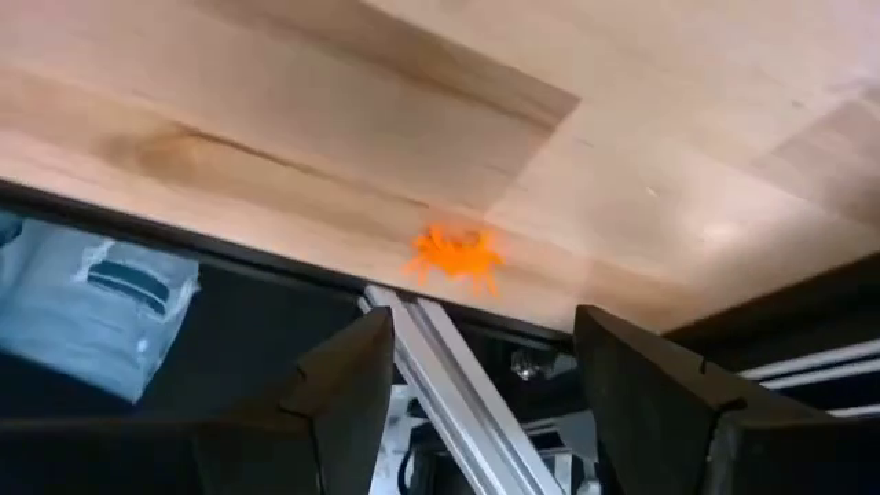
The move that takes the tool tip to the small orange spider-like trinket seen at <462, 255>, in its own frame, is 1 cm left, 1 cm up and 2 cm forward.
